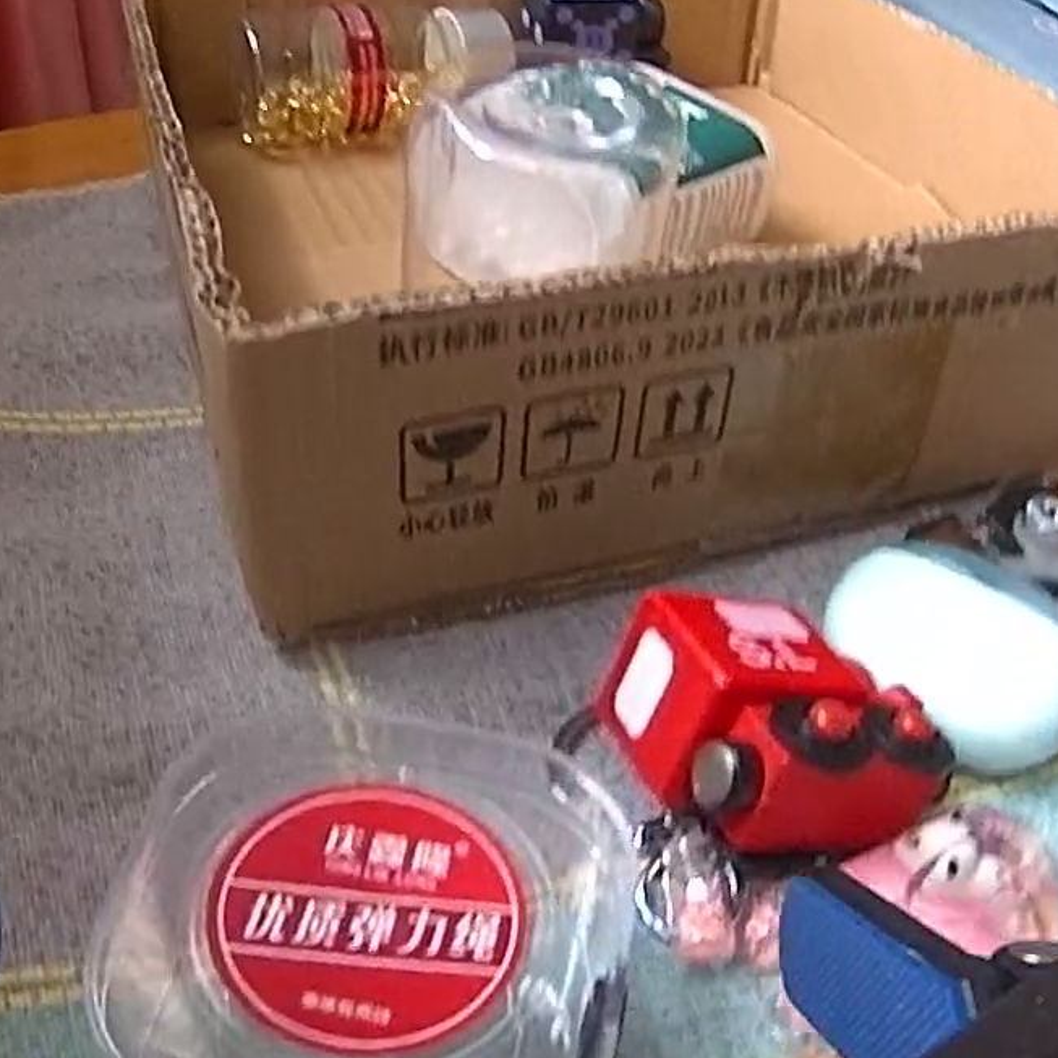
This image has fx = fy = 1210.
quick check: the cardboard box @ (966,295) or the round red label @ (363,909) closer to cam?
round red label
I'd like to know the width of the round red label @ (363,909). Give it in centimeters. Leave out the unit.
4
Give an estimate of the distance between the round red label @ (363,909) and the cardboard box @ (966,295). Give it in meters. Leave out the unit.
0.18
